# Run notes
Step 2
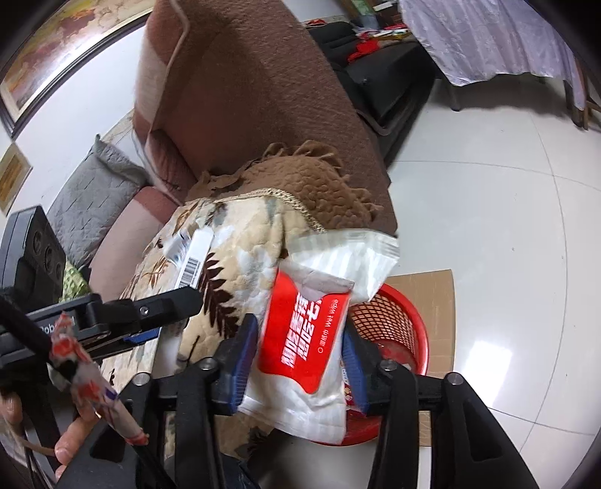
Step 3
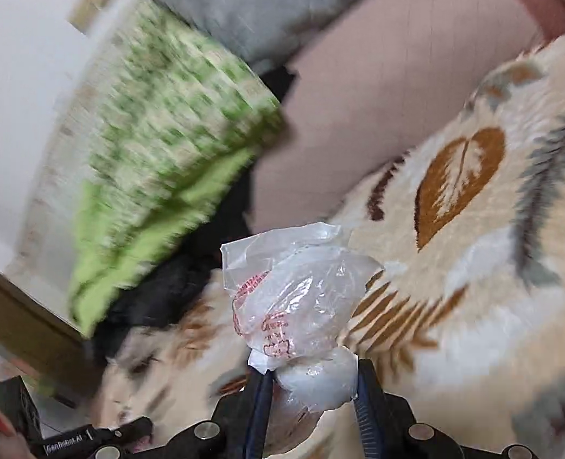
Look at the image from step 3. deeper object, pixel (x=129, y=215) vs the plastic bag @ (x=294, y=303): Pixel (x=129, y=215).
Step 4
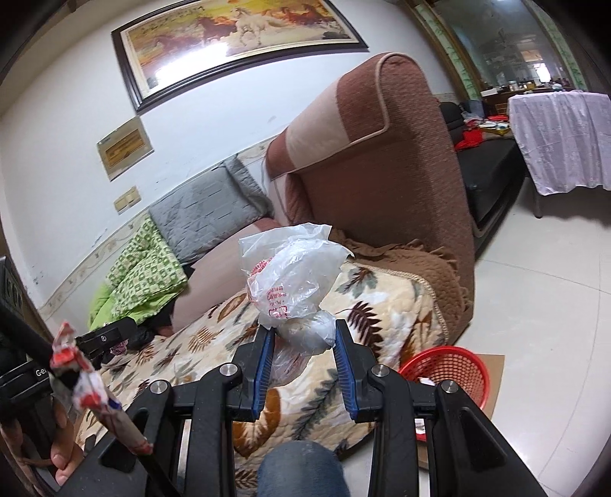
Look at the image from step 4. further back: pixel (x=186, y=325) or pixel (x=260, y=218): Pixel (x=260, y=218).
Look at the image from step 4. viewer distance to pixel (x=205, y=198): 1.072 m.
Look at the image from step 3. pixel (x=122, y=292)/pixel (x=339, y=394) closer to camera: Pixel (x=339, y=394).
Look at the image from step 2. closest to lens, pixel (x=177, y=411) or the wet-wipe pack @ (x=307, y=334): Pixel (x=177, y=411).
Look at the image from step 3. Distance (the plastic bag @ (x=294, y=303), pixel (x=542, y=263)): 0.191 m.
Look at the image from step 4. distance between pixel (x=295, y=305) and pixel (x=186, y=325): 1.036 m.
